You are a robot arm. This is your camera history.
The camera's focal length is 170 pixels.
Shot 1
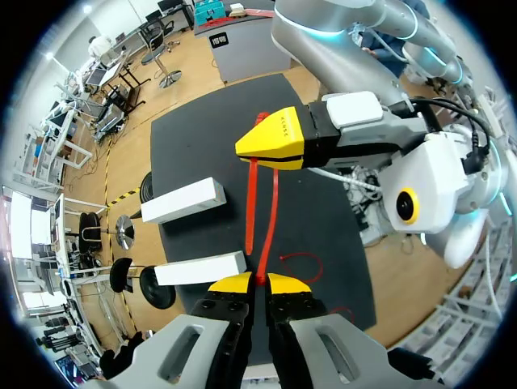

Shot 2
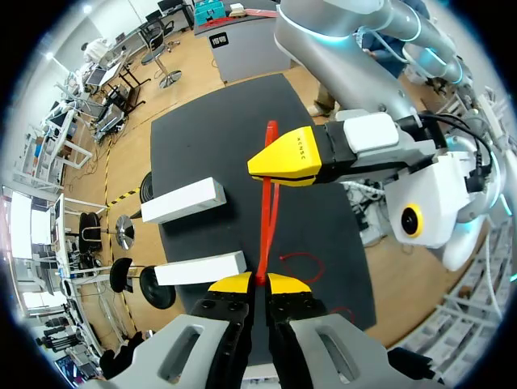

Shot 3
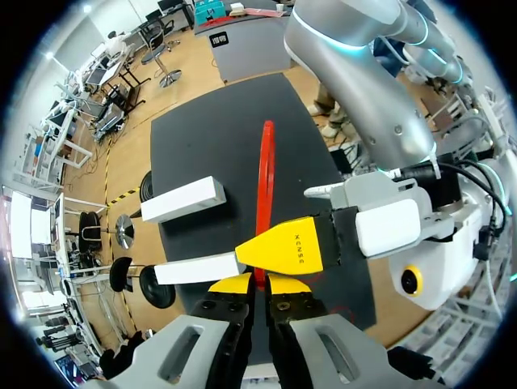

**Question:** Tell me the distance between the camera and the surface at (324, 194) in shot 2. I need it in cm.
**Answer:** 54.6

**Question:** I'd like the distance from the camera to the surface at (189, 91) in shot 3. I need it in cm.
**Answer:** 163.3

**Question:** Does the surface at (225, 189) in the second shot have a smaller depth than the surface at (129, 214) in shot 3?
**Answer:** Yes

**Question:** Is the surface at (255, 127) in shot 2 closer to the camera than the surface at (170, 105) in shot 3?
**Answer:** Yes

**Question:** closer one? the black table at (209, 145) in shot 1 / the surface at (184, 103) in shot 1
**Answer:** black table at (209, 145) in shot 1

